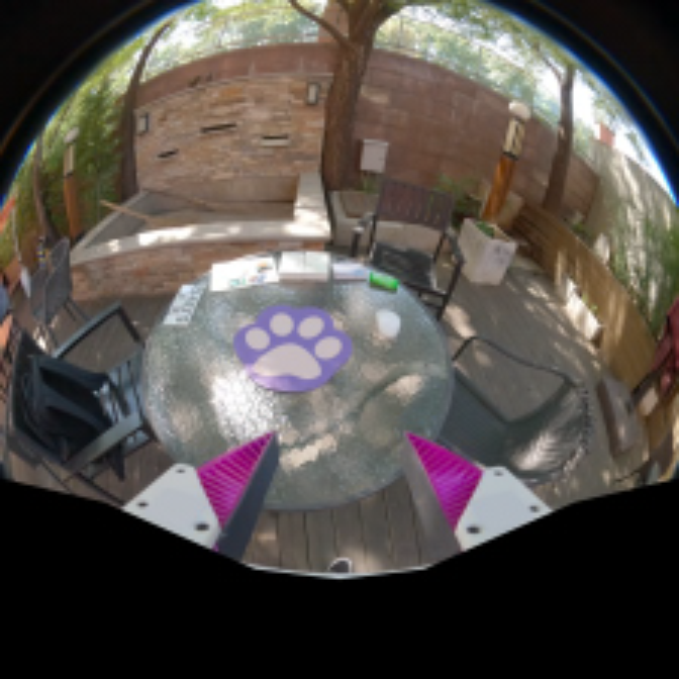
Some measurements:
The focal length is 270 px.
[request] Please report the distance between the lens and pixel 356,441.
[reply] I'd estimate 0.48 m.
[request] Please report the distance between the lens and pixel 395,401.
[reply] I'd estimate 0.54 m.
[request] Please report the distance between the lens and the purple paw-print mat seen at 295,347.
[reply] I'd estimate 0.61 m.
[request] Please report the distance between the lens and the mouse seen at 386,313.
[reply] I'd estimate 0.67 m.
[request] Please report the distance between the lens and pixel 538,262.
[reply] I'd estimate 3.04 m.
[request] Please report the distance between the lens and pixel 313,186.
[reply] I'd estimate 2.34 m.
